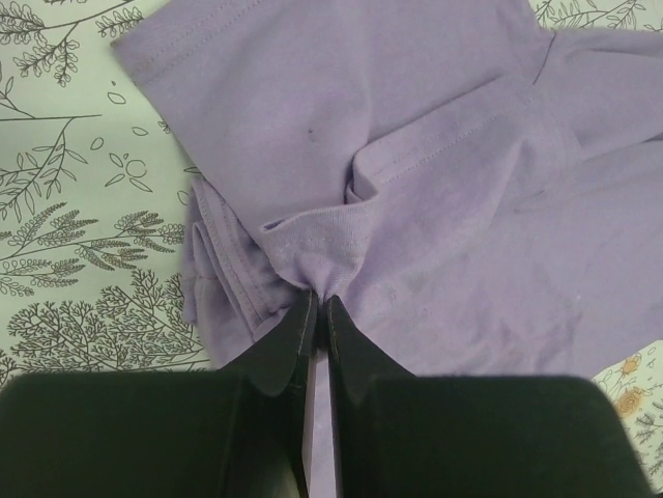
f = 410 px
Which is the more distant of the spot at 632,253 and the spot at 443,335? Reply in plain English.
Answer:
the spot at 632,253
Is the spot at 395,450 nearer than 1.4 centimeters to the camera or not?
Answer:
no
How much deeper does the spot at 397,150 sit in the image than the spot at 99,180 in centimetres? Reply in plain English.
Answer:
About 2.7 centimeters.
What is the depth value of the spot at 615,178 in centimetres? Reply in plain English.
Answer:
Close to 25.2 centimeters.
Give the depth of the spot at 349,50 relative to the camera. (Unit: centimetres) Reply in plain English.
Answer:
That's 18.7 centimeters.
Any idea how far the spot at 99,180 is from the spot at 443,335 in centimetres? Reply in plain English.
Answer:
I get 19.7 centimeters.
